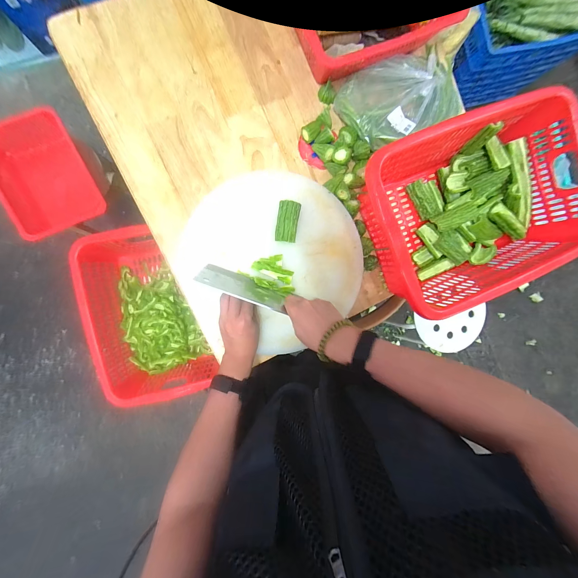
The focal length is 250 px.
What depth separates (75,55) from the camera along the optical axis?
1.544ft

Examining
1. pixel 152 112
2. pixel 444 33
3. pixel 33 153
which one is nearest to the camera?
pixel 152 112

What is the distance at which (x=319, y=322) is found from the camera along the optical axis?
40.1 centimetres

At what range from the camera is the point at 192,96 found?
0.505 metres

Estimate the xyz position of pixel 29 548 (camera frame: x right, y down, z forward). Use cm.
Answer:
(-107.0, 106.9, 102.4)

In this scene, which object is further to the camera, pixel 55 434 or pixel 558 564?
pixel 55 434

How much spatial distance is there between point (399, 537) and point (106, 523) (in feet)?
4.977

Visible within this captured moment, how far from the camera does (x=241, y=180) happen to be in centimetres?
50.3

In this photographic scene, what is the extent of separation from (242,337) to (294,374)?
125mm

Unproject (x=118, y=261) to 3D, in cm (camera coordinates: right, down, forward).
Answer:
(-50.4, -8.1, 73.4)

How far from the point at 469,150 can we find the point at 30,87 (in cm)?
161.7

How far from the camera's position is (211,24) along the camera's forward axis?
0.498m

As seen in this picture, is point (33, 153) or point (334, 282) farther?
point (33, 153)

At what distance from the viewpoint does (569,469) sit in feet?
0.700

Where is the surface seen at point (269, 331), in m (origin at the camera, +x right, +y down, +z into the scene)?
(-0.041, 0.089, 0.521)

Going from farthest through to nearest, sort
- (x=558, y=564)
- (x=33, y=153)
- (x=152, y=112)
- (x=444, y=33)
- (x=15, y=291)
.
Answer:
1. (x=15, y=291)
2. (x=444, y=33)
3. (x=33, y=153)
4. (x=152, y=112)
5. (x=558, y=564)

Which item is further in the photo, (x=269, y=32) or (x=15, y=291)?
(x=15, y=291)

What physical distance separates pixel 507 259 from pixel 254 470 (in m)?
0.670

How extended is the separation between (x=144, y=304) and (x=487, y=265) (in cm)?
91.5

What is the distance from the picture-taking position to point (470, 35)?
3.239ft

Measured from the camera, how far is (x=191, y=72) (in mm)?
501

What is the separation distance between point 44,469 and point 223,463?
4.109 feet

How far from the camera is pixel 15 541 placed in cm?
101.6
